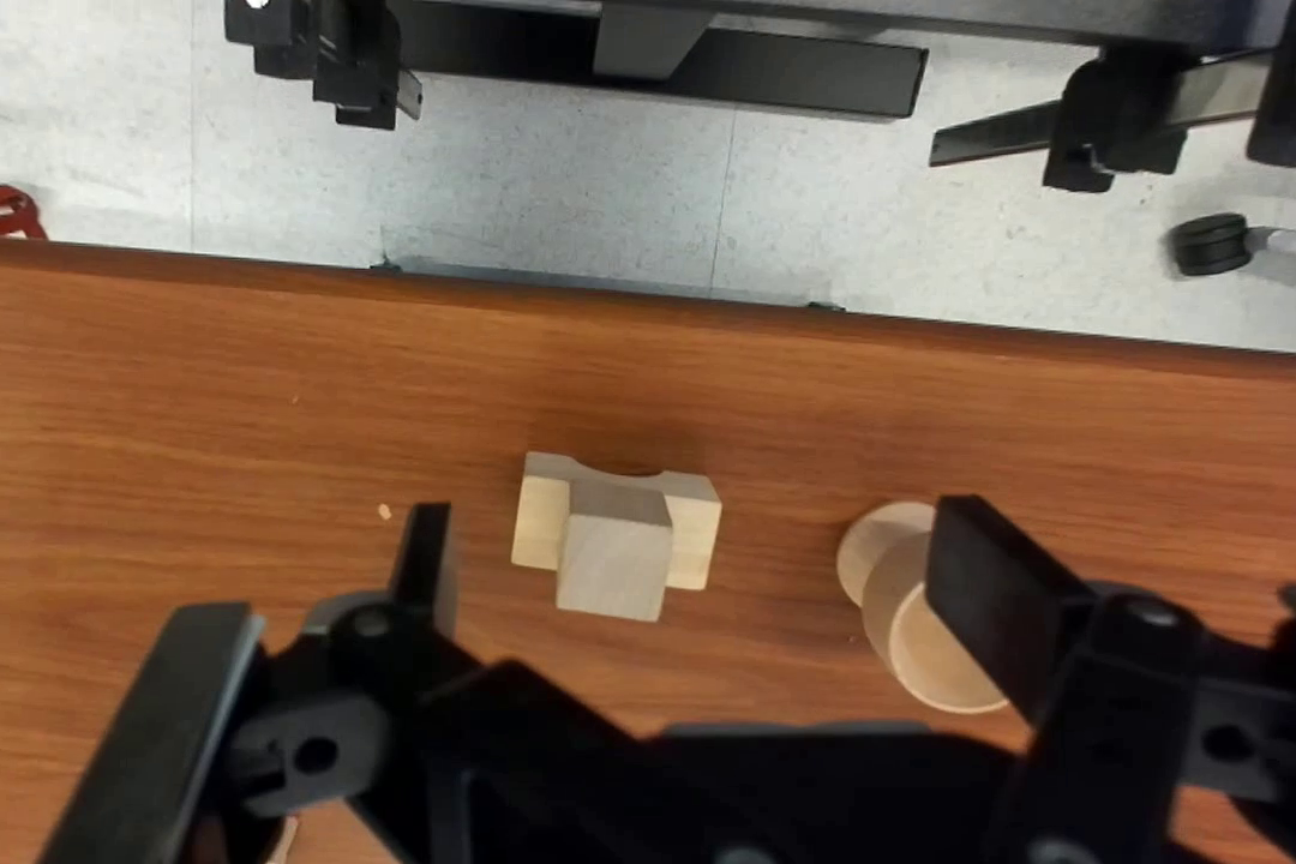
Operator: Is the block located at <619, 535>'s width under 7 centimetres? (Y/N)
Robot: Y.
